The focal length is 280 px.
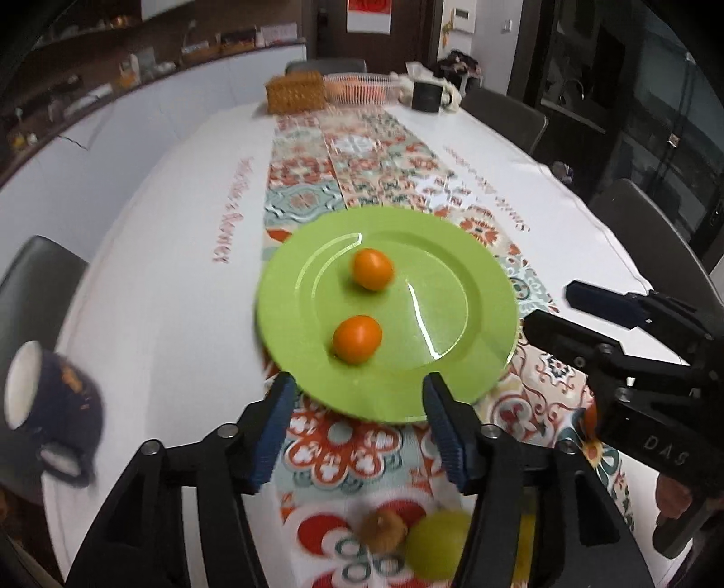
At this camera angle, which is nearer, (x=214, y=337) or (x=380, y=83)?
(x=214, y=337)

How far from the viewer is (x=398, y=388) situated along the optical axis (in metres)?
0.18

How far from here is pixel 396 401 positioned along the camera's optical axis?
0.557ft

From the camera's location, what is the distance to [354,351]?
0.18 metres

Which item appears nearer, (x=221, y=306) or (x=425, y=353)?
(x=425, y=353)

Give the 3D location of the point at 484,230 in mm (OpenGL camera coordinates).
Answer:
(154, 94, -306)

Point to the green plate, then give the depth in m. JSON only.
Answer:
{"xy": [480, 344], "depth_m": 0.199}

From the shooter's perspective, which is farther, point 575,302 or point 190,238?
point 190,238

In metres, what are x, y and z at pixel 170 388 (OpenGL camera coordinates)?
(-0.153, -0.066, -0.181)

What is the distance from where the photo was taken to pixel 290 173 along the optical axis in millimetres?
374

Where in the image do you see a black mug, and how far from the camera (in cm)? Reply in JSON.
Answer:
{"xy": [428, 96], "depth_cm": 59.6}

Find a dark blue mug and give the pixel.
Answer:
[50, 403]

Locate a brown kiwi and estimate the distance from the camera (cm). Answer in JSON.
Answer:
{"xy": [383, 529], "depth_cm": 11.7}

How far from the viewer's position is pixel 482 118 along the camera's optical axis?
2.137ft

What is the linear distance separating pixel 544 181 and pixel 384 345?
0.51 m

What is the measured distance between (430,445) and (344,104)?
0.85 meters

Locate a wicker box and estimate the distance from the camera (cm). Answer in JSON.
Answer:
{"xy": [295, 93], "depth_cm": 55.6}

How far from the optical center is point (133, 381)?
18.0cm

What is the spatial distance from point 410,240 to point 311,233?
98 millimetres

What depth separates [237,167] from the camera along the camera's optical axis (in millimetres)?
396

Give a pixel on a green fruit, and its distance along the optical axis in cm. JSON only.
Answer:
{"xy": [437, 541], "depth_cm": 9.9}

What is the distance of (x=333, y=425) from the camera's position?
176 millimetres
